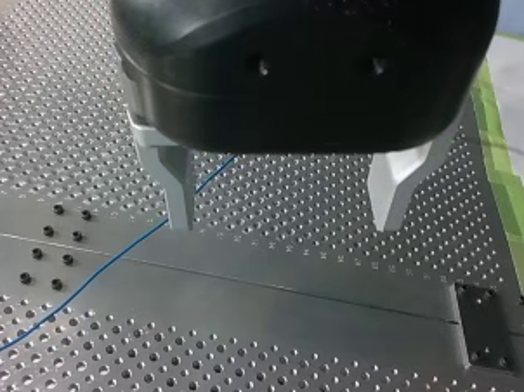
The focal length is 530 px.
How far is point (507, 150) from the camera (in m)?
0.791
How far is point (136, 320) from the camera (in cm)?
50.4
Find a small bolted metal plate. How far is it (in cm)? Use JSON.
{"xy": [486, 344], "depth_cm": 54.9}
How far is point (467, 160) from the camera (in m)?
0.755
